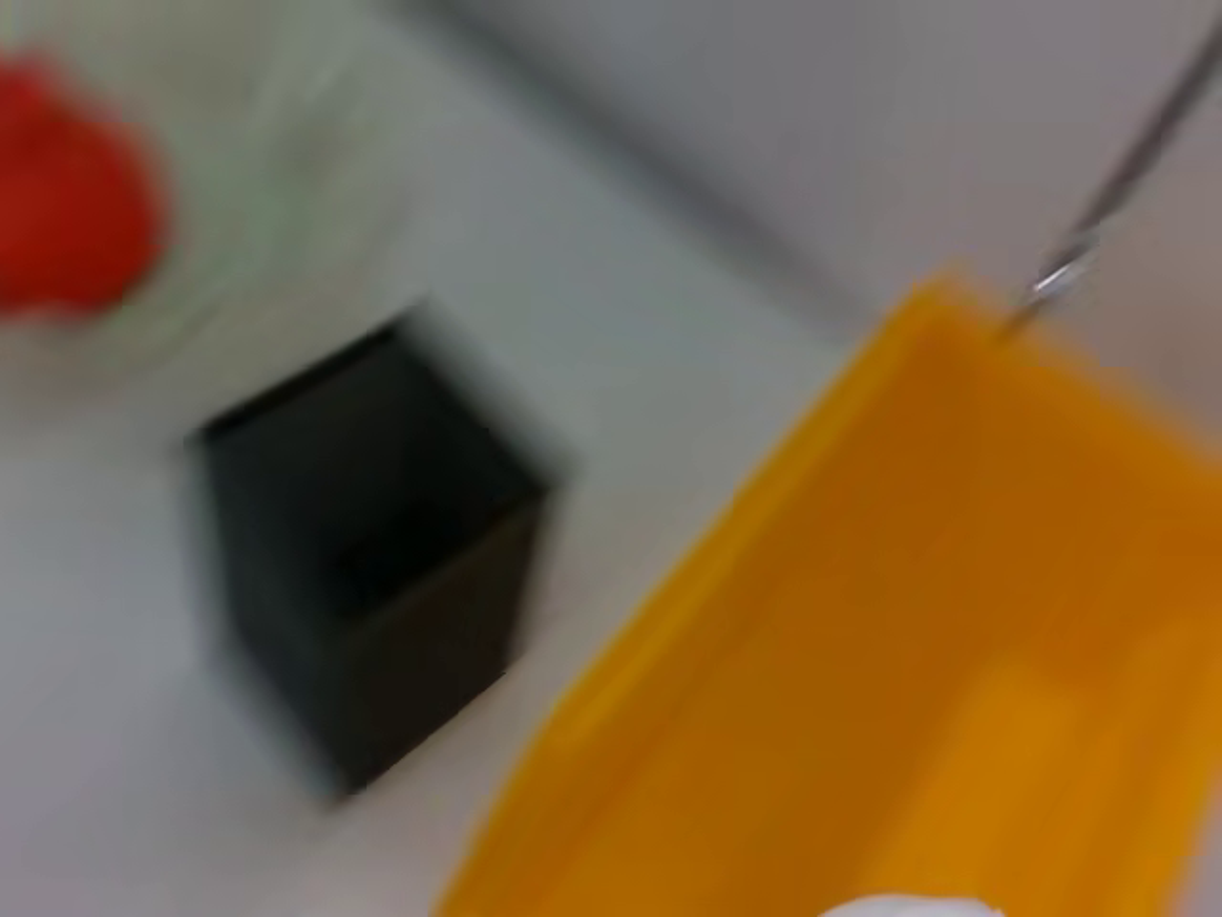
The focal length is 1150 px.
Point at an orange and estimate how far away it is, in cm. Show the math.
Location: (65, 211)
Opposite edges: (83, 102), (83, 312)
Size in the image = 312 − 102 = 210 px
Physical size ≈ 7.5 cm
Depth = focal length × physical size ÷ size in the image = 1150 × 7.5 ÷ 210 = 41.1 cm
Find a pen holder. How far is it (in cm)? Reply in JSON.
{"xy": [371, 574], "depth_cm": 38.8}
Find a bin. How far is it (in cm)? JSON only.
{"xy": [919, 648], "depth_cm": 42.2}
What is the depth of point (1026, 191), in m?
0.45
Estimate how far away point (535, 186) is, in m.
0.53
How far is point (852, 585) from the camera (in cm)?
43.1
